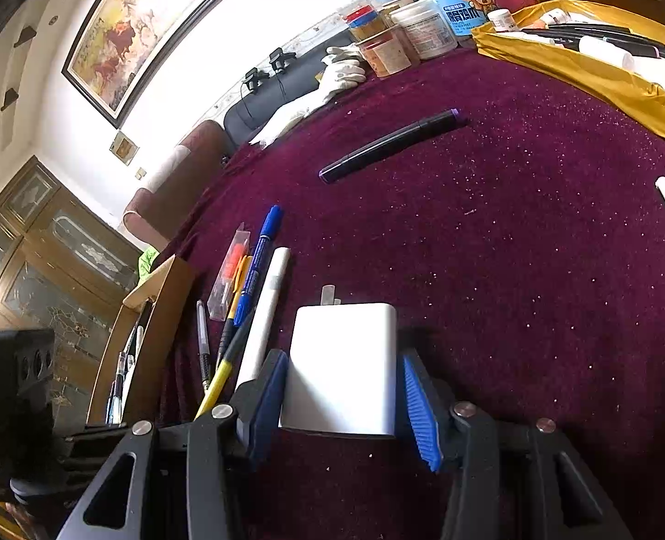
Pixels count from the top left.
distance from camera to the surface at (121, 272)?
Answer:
104.4 in, roughly.
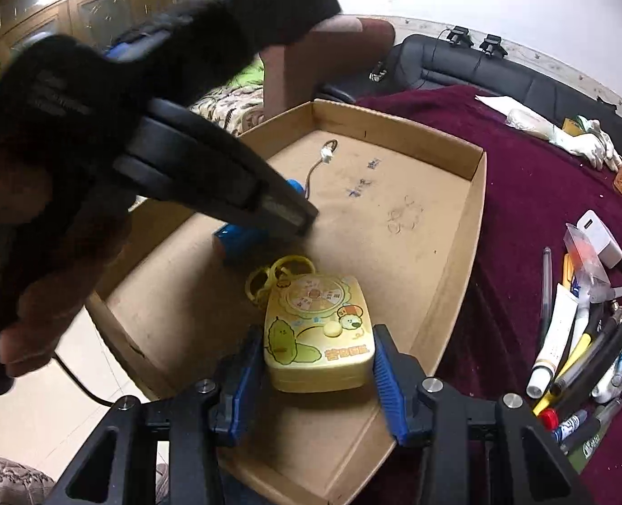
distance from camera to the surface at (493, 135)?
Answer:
14.2 in, roughly.
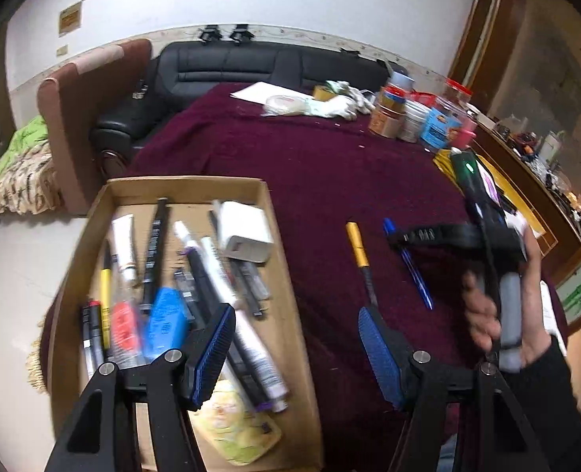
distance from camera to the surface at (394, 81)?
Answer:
23.0 in, roughly.
